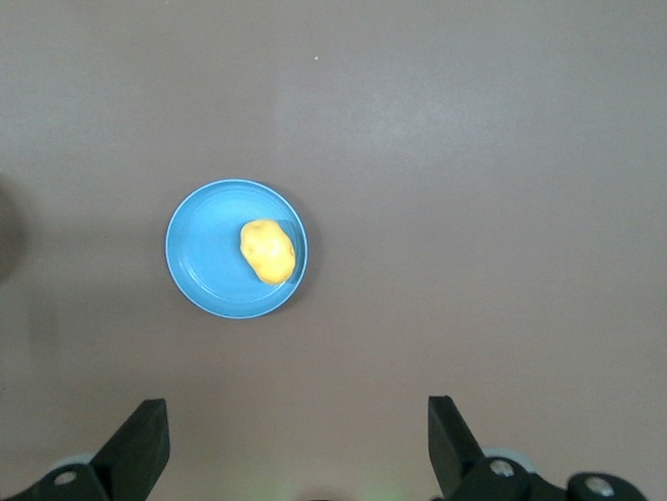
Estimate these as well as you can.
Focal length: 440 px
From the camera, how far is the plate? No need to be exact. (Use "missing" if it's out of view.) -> 641 millimeters
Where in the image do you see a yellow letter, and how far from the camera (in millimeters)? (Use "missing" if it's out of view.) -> missing
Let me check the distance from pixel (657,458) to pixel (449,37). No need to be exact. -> 729 millimeters
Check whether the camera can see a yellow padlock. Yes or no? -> No
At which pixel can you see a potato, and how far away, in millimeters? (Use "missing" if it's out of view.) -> (268,249), 590 millimeters
